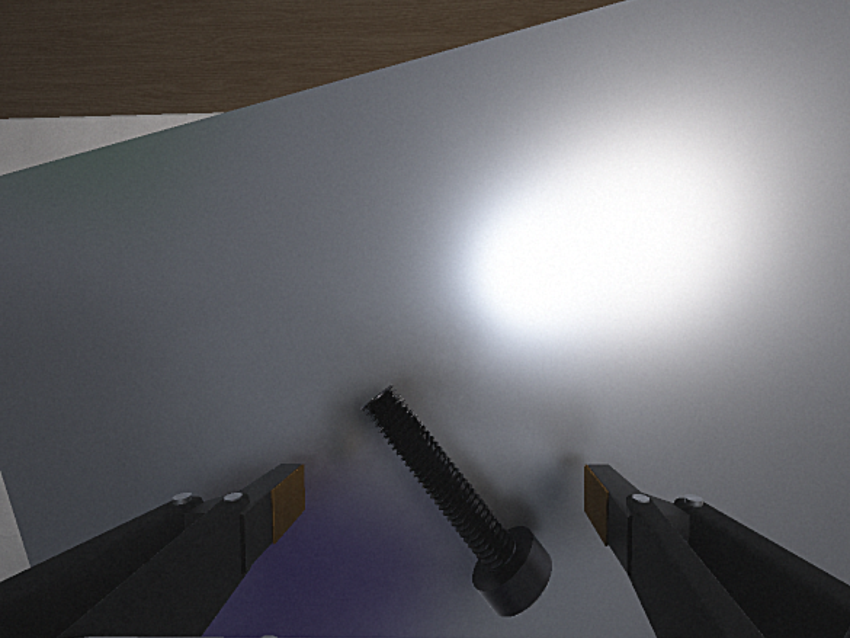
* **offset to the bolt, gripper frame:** right: 22mm / down: 26mm / forward: 0mm
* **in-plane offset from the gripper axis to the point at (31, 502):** left: 191mm / down: 20mm
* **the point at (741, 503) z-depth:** 162mm
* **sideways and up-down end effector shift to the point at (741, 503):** right: 127mm / down: 15mm
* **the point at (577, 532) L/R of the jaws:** right
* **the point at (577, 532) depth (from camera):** 166mm
